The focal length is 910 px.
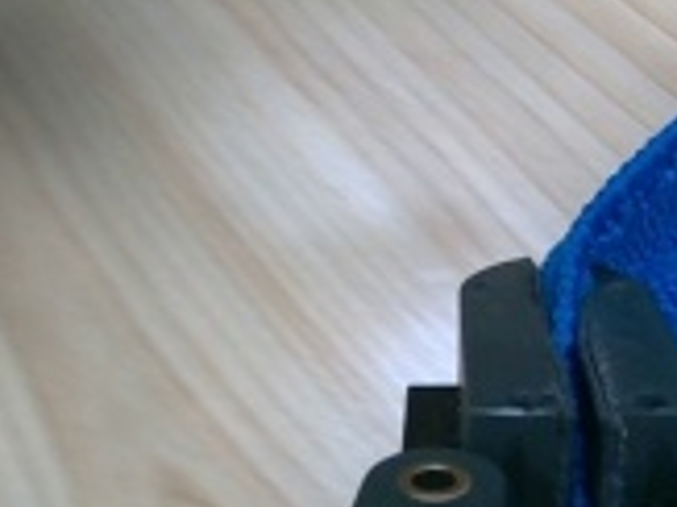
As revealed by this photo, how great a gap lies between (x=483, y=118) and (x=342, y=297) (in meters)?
0.045

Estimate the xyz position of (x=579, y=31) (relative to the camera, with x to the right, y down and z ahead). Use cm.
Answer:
(4.8, -4.4, 17.6)

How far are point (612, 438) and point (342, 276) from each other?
0.084 m

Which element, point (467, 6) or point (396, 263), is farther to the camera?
point (467, 6)

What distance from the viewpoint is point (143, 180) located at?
0.172 meters

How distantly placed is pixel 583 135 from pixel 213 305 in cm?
7.2

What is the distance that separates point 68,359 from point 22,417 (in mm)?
11

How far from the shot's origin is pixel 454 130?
168 millimetres

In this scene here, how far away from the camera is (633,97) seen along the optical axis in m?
0.165

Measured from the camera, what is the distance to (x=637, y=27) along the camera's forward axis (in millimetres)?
175

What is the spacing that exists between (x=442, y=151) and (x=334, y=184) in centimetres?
2.1

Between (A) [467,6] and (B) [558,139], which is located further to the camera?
(A) [467,6]

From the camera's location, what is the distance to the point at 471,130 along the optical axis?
0.548 ft

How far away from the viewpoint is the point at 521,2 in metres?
0.183

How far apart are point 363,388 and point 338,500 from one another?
0.71 inches

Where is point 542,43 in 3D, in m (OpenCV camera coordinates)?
(0.041, -0.042, 0.176)

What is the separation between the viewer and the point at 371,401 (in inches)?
5.53

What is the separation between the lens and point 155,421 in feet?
0.475

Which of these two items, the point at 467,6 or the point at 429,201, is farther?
the point at 467,6

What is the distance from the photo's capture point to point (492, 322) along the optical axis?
0.302ft

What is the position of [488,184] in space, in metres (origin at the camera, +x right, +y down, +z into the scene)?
(0.027, -0.012, 0.160)
